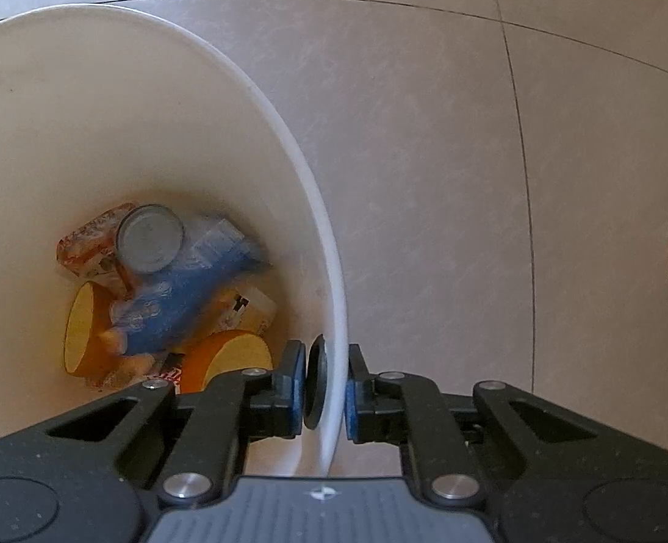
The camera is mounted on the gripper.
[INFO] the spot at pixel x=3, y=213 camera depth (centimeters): 18.0
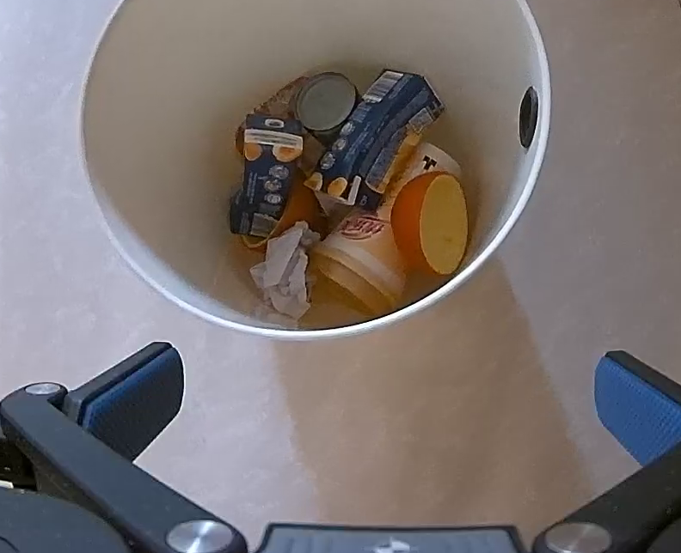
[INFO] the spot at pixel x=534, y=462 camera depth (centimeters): 44.7
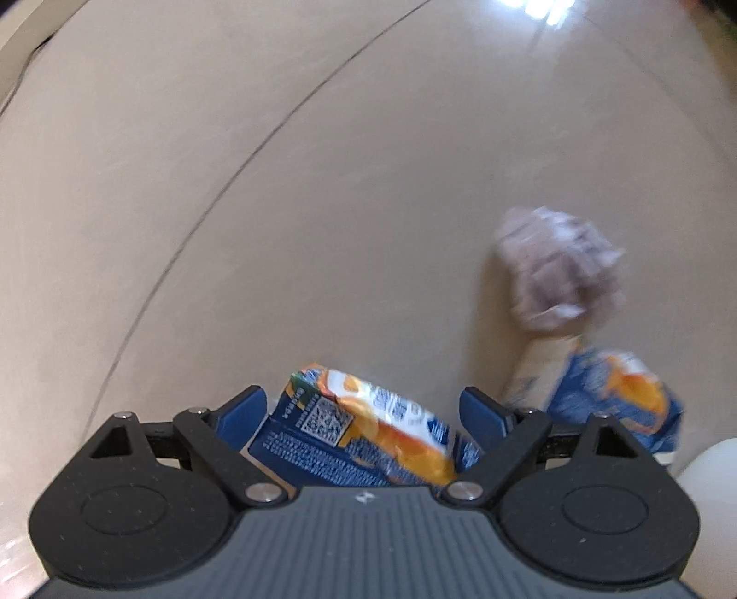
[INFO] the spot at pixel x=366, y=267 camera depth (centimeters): 16.1
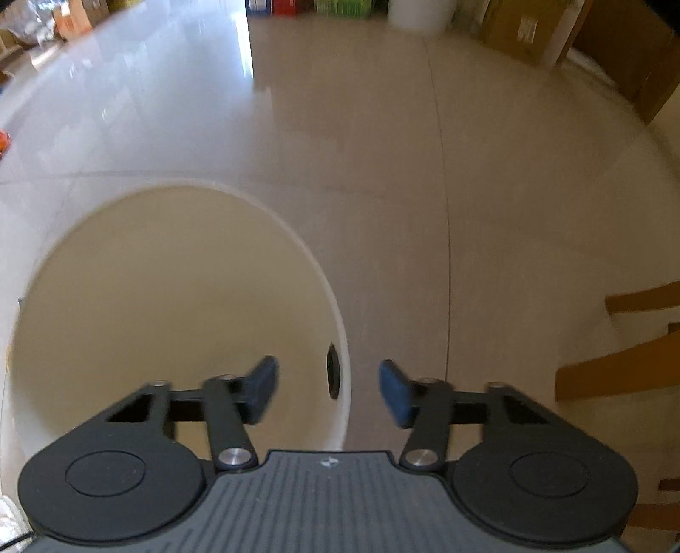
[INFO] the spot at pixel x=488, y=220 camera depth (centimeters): 53.6
